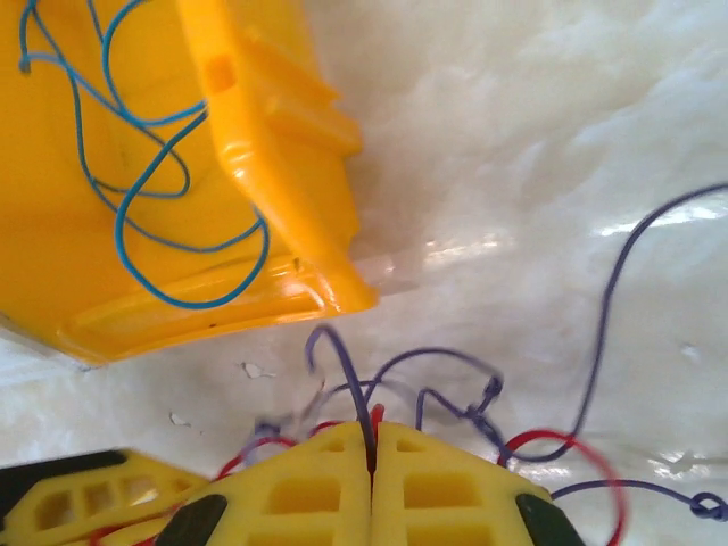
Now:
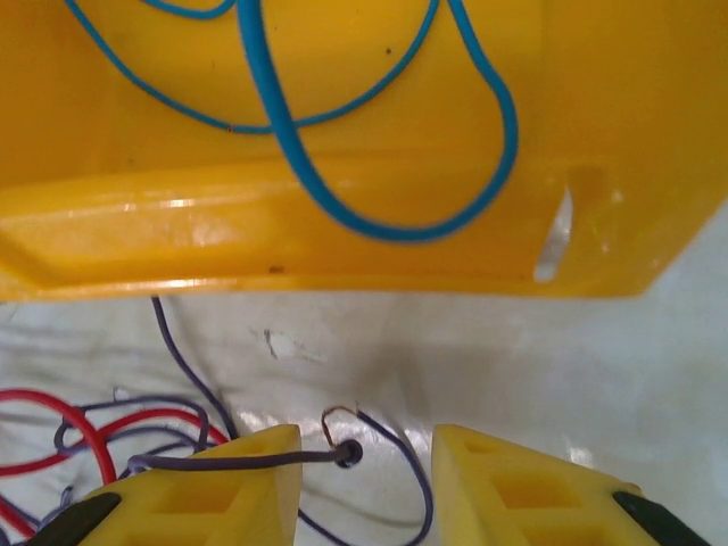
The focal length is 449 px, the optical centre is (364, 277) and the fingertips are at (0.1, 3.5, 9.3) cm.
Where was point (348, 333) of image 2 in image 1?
[286, 357]
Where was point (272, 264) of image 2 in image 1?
[210, 323]
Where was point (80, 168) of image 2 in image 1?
[128, 289]
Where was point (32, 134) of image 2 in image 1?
[102, 278]
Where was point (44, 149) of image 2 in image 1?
[108, 284]
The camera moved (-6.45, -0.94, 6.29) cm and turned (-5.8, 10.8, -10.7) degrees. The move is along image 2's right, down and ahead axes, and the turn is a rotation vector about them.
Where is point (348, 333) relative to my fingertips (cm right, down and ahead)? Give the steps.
Match in image 1: (286, 357)
Lens distortion: small
Without the rotation = (286, 357) rotated by (5.8, -10.8, 10.7) degrees = (186, 289)
Shift in x = 186 - 348 = -162 px
Pixels from centre = 186 - 364 = -178 px
Depth = (focal length * move right - pixels from centre * move ahead) / shift = (449 * (-6.45) - (-178) * 6.29) / (-162) = (-2896.05 - (-1119.62)) / (-162) = -1776.43 / (-162) = 11.0 cm
Right of the camera = (x - centre x) * depth / focal length = (348 - 364) * 11.0 / 449 = -0.4 cm
Down from the camera = (y - centre y) * depth / focal length = (333 - 277) * 11.0 / 449 = 1.4 cm
From the fingertips = (right, down, depth) - fingertips = (-0.4, 1.4, 11.0) - (0.1, 3.5, 9.3) = (-0.5, -2.1, 1.7) cm
Between the fingers? no
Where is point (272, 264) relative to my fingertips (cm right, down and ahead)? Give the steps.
Match in image 1: (210, 323)
Lens distortion: small
Without the rotation = (210, 323) rotated by (5.8, -10.8, 10.7) degrees = (106, 239)
Shift in x = 106 - 272 = -166 px
Pixels from centre = 106 - 364 = -258 px
Depth = (focal length * move right - pixels from centre * move ahead) / shift = (449 * (-6.45) - (-258) * 6.29) / (-166) = (-2896.05 - (-1622.82)) / (-166) = -1273.23 / (-166) = 7.7 cm
Right of the camera = (x - centre x) * depth / focal length = (272 - 364) * 7.7 / 449 = -1.6 cm
Down from the camera = (y - centre y) * depth / focal length = (264 - 277) * 7.7 / 449 = -0.2 cm
From the fingertips = (right, down, depth) - fingertips = (-1.6, -0.2, 7.7) - (0.1, 3.5, 9.3) = (-1.7, -3.7, -1.6) cm
Between the fingers? no
